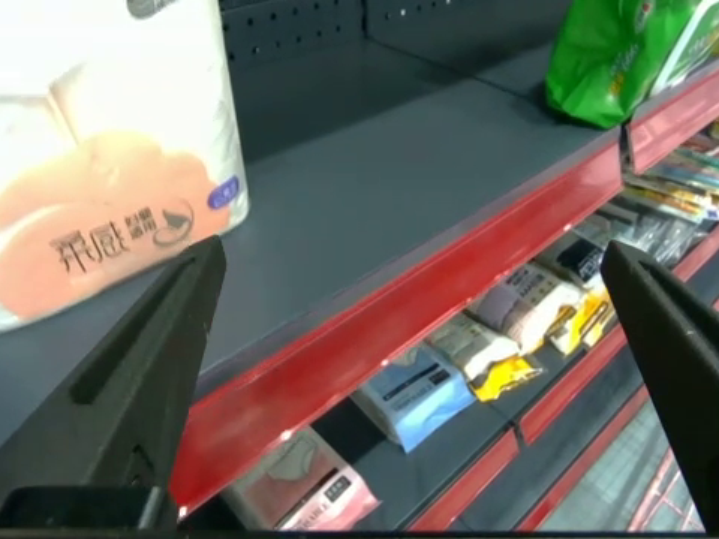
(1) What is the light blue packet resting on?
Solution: A dark lower shelf
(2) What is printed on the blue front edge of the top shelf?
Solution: The front edge of the top shelf is red, not blue, and no printing can be seen on it.
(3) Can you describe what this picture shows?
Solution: A gripper's dark jaws reach toward store-style shelves with red front edges, holding a white and peach plastic-wrapped pack, a green package and various smaller packets below.
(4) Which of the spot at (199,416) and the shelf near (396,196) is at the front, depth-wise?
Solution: The spot at (199,416) is nearer the lens.
